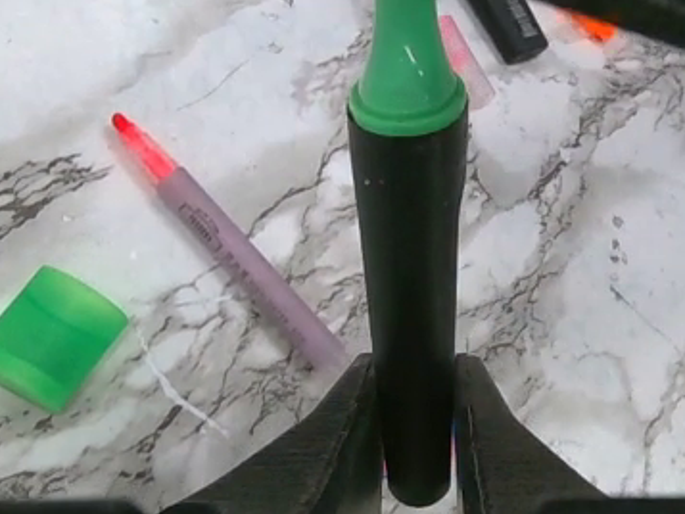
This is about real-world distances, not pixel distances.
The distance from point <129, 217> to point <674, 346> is 222 millimetres.
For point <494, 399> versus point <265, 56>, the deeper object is point <265, 56>.
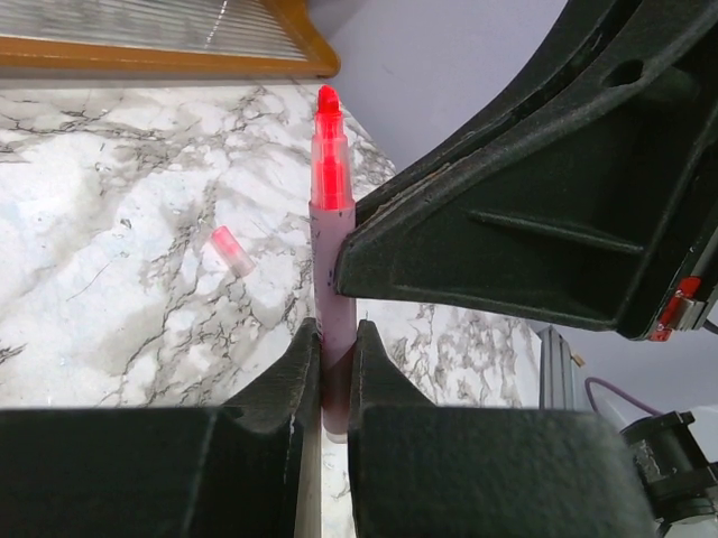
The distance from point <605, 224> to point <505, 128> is 39 millimetres.
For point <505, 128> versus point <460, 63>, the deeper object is point <460, 63>.
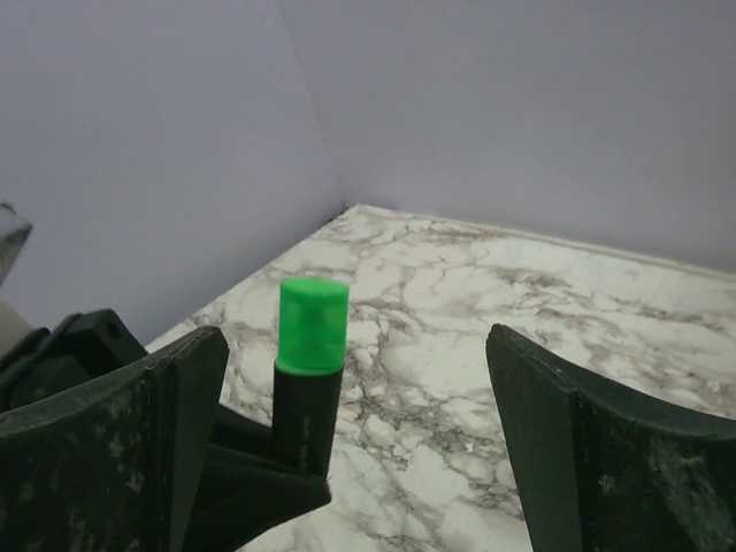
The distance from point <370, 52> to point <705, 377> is 560 millimetres.
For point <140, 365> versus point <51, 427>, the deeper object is point <140, 365>.
